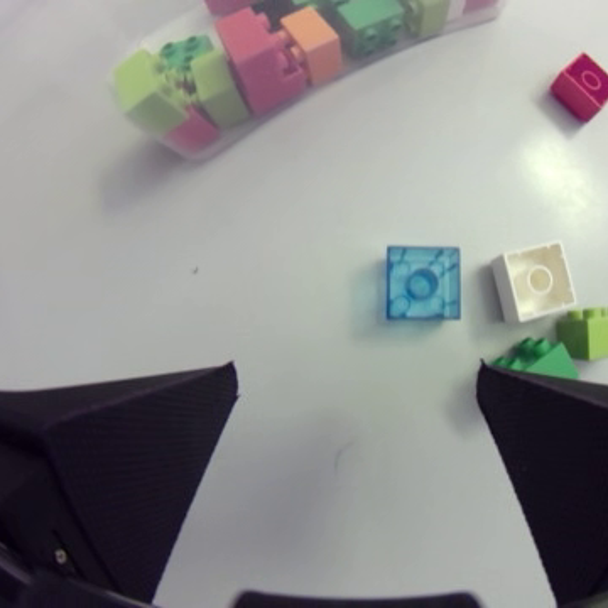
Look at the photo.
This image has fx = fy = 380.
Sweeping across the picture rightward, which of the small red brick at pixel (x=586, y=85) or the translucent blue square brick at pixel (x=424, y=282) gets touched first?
the translucent blue square brick
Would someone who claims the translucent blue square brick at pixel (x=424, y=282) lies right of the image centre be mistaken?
no
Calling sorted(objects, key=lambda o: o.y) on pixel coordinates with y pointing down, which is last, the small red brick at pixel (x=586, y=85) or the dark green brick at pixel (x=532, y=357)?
the dark green brick
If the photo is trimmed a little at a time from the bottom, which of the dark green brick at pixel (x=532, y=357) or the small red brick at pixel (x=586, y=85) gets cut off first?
the dark green brick
